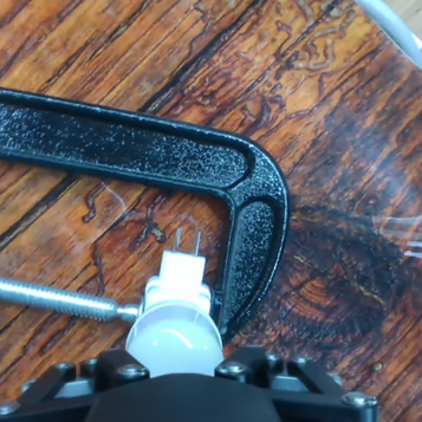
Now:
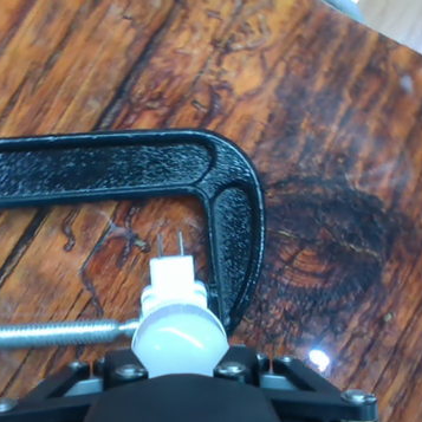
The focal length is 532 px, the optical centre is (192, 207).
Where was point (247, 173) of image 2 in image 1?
[279, 191]
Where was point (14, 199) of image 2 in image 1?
[48, 158]
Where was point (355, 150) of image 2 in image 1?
[387, 195]
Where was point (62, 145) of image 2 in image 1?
[106, 119]
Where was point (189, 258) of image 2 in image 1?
[202, 259]
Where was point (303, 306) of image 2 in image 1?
[299, 335]
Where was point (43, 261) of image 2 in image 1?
[59, 226]
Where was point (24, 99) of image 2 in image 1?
[80, 64]
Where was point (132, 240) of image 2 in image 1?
[150, 228]
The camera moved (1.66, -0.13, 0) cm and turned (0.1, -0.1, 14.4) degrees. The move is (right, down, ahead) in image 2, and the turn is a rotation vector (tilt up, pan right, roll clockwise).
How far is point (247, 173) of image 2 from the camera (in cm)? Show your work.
In image 1: (279, 191)
Lens distortion: small
Corrected for the turn = (279, 191) rotated by (-0.1, 0.1, -14.4) degrees = (273, 171)
Disparity in x = 273 - 247 = 26 px
Pixels from centre = 273 - 192 = 81 px
Depth = (focal length * move right - pixels from centre * move ahead) / disparity = (532 * 1.66 - 81 * 0) / 26 = (883.12 - 0) / 26 = 883.12 / 26 = 34.0 cm
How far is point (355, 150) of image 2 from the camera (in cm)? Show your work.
In image 1: (387, 195)
Lens distortion: small
Corrected for the turn = (387, 195) rotated by (-0.1, 0.1, -14.4) degrees = (379, 148)
Disparity in x = 379 - 355 = 24 px
Pixels from centre = 379 - 192 = 187 px
Depth = (focal length * move right - pixels from centre * move ahead) / disparity = (532 * 1.66 - 187 * 0) / 24 = (883.12 - 0) / 24 = 883.12 / 24 = 36.8 cm
